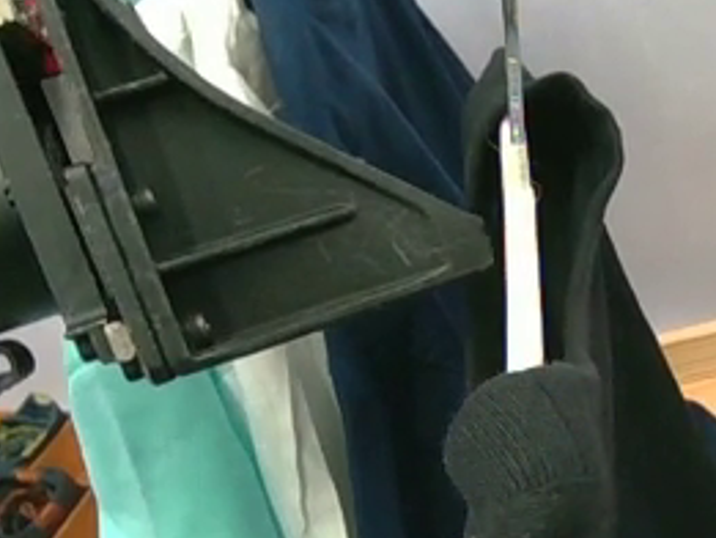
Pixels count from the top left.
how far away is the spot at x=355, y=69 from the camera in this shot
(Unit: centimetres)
roughly 47.8 centimetres
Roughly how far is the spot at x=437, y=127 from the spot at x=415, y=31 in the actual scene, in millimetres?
roughly 61 millimetres
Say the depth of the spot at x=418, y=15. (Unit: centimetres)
roughly 75.0 centimetres
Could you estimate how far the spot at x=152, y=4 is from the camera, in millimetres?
roughly 470 millimetres
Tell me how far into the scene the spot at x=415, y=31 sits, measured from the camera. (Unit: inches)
roughly 27.5 inches
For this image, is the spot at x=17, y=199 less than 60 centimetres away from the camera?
yes
